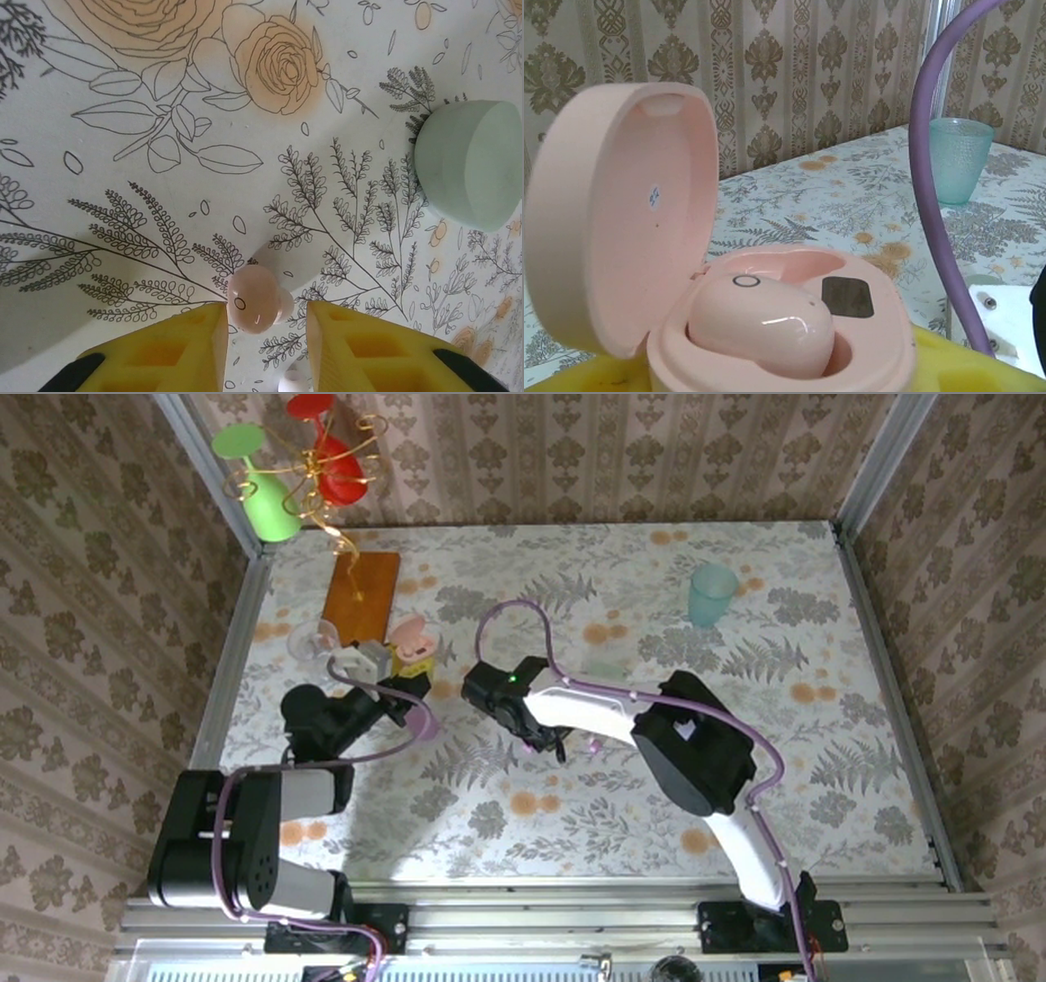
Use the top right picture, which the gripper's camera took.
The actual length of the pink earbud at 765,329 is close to 2 centimetres.
